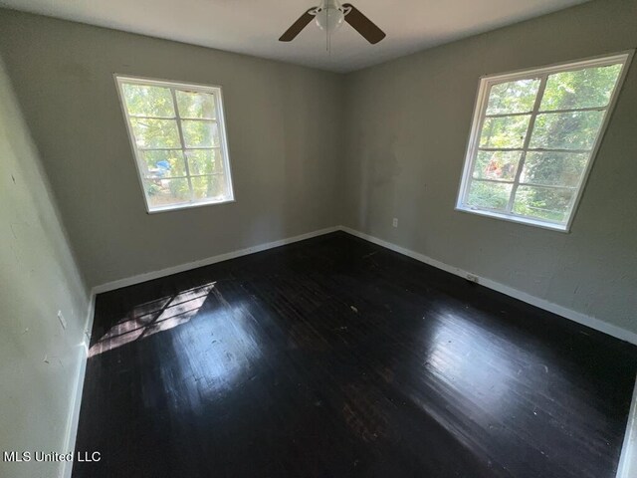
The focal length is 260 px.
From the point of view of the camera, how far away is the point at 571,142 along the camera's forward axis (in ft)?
6.82

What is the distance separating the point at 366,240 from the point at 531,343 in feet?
7.88

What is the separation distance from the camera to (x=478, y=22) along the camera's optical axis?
2.13m

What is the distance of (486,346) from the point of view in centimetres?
199

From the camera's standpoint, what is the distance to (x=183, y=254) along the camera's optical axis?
3090mm

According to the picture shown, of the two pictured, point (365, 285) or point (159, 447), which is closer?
point (159, 447)

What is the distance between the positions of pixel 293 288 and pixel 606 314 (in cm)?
272

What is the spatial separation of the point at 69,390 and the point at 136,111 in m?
2.40

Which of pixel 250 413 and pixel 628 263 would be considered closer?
pixel 250 413

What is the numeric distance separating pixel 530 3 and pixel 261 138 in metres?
2.70

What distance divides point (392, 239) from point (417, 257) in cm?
45

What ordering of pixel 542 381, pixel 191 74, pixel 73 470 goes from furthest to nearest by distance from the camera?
1. pixel 191 74
2. pixel 542 381
3. pixel 73 470

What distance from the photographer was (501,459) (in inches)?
50.4

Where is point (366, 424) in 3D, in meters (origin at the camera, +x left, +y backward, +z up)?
(-0.27, -1.43, -1.04)

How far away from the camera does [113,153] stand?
244cm

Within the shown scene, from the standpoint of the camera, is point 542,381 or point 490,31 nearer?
point 542,381

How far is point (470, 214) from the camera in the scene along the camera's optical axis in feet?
9.12

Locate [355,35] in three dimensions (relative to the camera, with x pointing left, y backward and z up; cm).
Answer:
(-35, -239, 190)

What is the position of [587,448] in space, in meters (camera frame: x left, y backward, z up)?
(-1.40, -1.33, -1.09)

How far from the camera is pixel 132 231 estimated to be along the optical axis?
2.71 metres

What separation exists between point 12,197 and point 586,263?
404 centimetres

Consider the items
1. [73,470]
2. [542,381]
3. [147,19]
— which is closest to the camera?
[73,470]

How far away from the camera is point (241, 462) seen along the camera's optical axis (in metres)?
1.26
